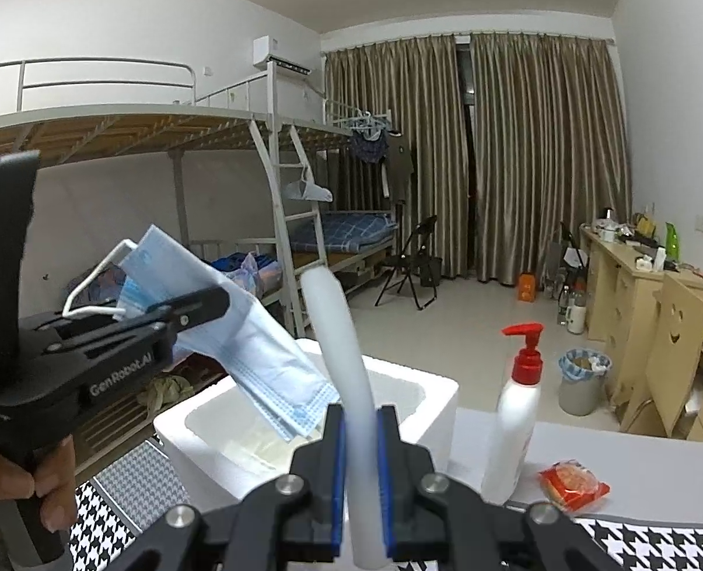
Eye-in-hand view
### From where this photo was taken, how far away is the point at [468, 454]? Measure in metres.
Approx. 0.384 m.

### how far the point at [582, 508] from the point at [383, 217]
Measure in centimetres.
Approx. 356.5 cm.

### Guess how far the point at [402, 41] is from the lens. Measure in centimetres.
Approx. 328.5 cm.

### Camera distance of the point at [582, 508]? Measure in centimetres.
Approx. 26.8 cm.

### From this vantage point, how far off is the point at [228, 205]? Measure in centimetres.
Approx. 287.9 cm.

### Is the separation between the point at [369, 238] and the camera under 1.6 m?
No.

